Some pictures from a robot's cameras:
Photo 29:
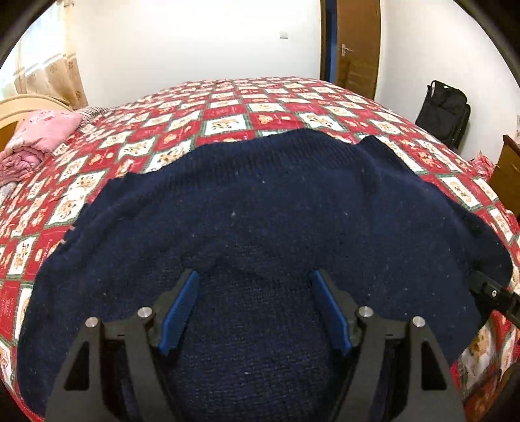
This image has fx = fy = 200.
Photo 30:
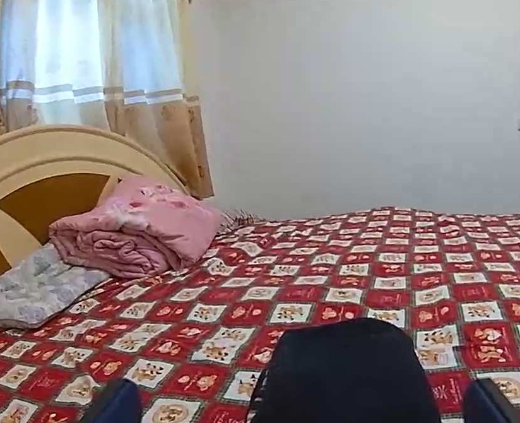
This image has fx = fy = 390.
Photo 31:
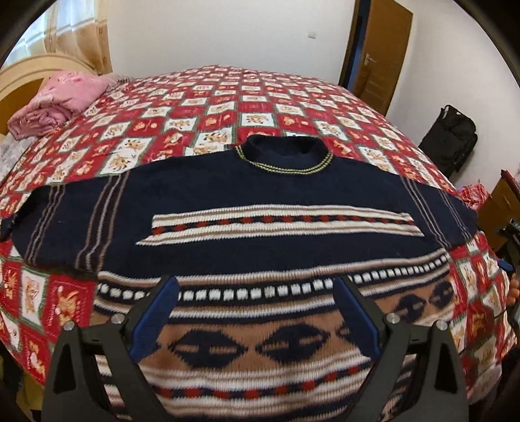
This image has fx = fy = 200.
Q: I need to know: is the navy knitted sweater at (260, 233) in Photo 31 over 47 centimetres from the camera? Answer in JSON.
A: {"result": false}
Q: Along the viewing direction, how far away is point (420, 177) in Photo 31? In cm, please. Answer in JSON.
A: {"result_cm": 37.3}
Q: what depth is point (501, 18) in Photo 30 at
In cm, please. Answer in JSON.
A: {"result_cm": 196.9}
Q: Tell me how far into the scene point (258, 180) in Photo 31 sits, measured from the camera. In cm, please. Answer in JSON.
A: {"result_cm": 27.2}
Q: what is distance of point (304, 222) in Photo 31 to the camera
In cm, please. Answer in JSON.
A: {"result_cm": 23.4}
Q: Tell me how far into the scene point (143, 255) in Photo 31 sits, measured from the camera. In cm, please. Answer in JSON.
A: {"result_cm": 18.4}
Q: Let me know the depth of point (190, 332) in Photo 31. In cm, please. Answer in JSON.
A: {"result_cm": 14.7}
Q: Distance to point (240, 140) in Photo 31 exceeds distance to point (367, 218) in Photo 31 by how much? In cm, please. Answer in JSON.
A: {"result_cm": 11.0}
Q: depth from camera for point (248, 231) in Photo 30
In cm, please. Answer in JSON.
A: {"result_cm": 164.8}
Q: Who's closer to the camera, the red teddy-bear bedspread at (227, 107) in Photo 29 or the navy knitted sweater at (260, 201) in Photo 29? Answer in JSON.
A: {"result": "navy knitted sweater"}
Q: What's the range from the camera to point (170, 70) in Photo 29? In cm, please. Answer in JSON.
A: {"result_cm": 134.1}
